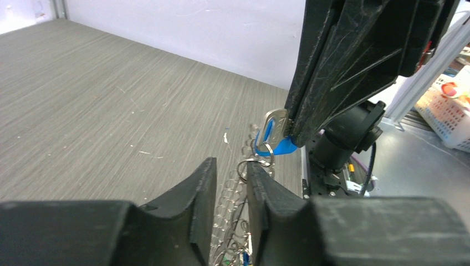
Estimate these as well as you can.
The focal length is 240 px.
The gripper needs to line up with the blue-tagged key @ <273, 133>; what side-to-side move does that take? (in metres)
right: 0.024
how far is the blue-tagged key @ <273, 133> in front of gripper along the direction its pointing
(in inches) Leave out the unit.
0.2
